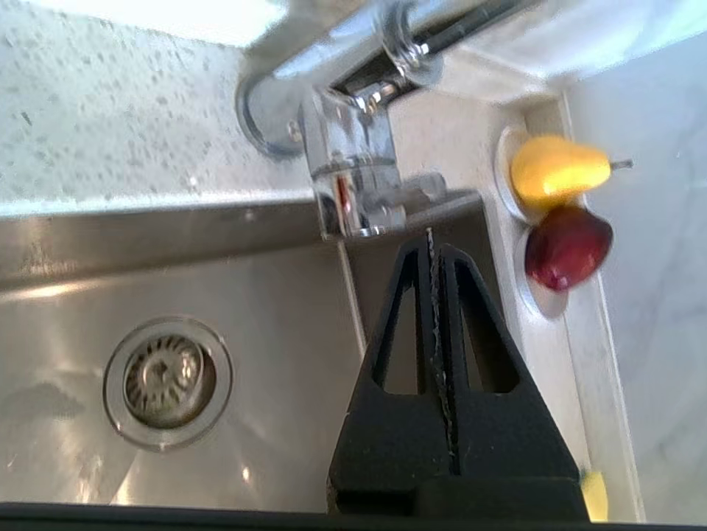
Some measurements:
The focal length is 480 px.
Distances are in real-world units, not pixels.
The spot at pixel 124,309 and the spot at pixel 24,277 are 84 mm apart.
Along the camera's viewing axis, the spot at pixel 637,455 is 511 mm out.
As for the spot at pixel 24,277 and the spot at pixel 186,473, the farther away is the spot at pixel 186,473.
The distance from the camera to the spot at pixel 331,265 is 595 mm.
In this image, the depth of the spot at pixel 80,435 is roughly 390 mm.
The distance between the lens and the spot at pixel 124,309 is 425 mm.
